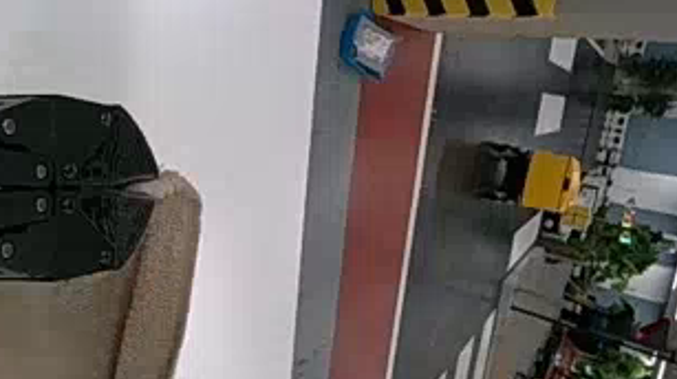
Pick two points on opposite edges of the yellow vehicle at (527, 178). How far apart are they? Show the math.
Real size ≈ 52.4 cm
Endpoints: (523, 206), (532, 152)
Size in pixels = √((532 - 523)² + (206 - 152)²) = 55 px
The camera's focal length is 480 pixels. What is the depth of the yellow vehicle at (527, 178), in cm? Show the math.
Depth = focal length · real size / size in pixels = 480 · 52.4 / 55 = 457.3 cm
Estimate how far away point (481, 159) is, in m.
4.37
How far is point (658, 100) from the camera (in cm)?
1173.1
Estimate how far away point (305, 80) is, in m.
0.64
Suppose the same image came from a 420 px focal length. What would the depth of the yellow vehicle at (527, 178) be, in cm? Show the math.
Depth = focal length · real size / size in pixels = 420 · 52.4 / 55 = 400.1 cm
